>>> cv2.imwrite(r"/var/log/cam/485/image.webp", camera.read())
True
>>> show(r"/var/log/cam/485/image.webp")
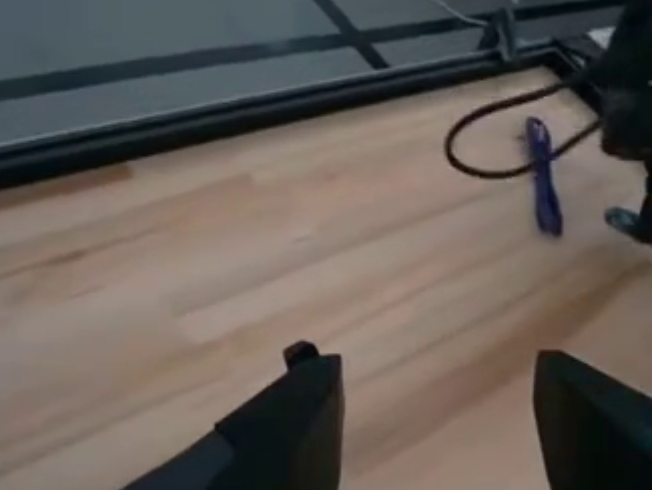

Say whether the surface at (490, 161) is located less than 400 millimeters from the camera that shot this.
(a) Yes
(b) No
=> b
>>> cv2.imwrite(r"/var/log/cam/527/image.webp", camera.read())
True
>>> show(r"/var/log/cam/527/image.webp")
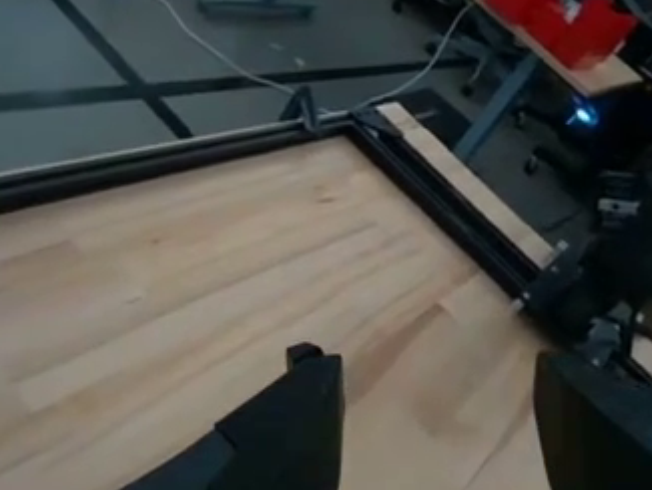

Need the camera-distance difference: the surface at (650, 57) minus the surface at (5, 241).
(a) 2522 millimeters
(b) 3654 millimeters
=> a
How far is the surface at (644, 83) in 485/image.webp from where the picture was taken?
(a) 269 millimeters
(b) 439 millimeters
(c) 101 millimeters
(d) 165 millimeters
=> b
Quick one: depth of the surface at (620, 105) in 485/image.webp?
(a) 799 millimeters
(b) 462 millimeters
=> b
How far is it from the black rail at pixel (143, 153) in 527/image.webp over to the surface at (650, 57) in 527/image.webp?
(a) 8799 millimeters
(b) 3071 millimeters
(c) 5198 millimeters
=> b
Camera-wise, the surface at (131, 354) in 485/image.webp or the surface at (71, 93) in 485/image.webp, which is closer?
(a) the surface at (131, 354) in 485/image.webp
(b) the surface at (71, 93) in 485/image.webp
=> a
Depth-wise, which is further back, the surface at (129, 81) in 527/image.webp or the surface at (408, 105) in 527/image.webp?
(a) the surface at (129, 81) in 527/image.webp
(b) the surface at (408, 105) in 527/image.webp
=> b
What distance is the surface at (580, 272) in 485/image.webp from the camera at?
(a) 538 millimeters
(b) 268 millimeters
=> a
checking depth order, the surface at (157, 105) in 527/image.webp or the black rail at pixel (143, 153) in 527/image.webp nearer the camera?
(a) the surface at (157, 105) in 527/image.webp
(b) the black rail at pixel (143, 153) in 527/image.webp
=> b
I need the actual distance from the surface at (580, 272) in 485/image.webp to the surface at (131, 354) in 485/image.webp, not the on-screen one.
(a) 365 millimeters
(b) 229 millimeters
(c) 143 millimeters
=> a
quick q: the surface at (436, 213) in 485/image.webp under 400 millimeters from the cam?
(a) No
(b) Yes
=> a
